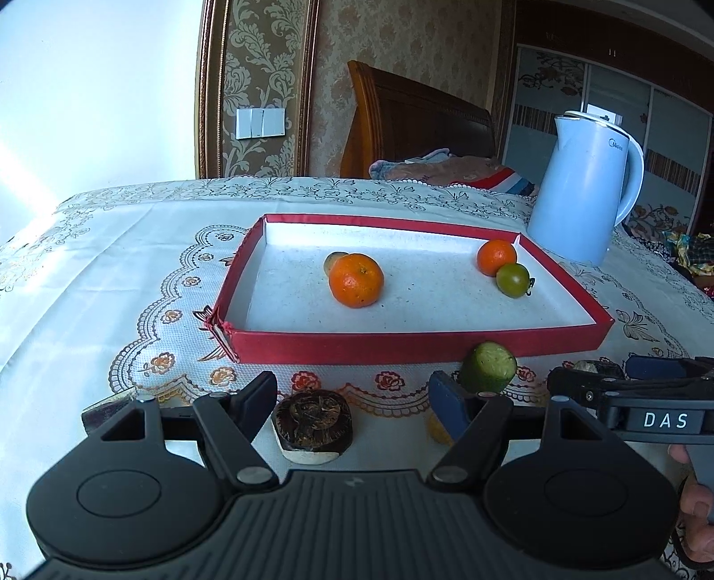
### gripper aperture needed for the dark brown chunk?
1.5 inches

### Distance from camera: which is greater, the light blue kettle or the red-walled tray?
the light blue kettle

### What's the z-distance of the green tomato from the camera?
11.6 inches

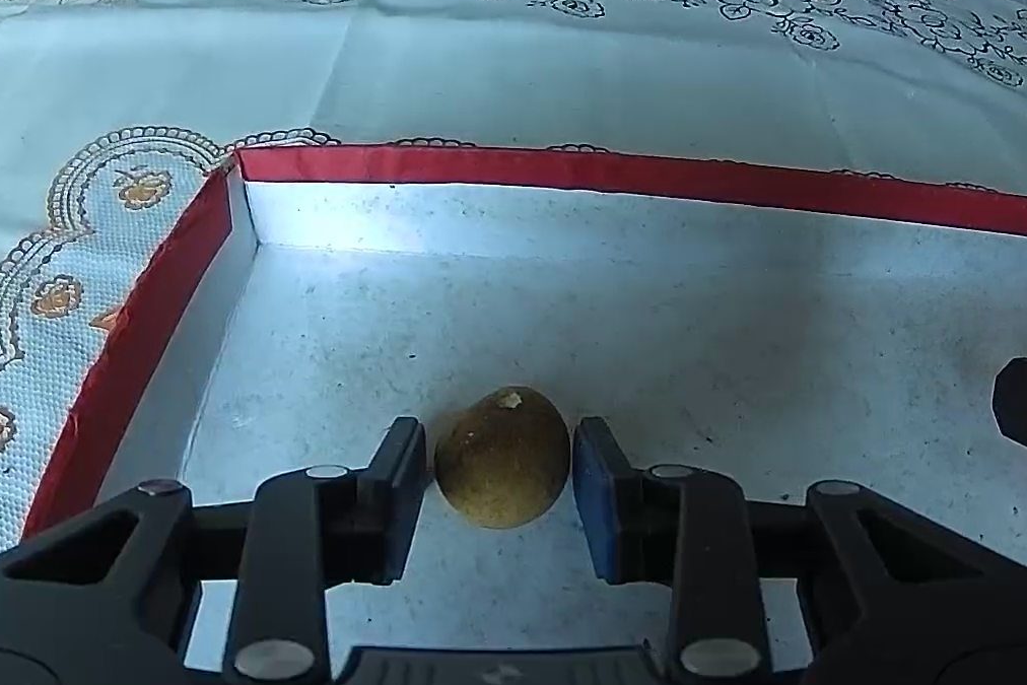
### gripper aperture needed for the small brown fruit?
1.1 inches

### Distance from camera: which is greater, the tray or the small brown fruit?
the tray

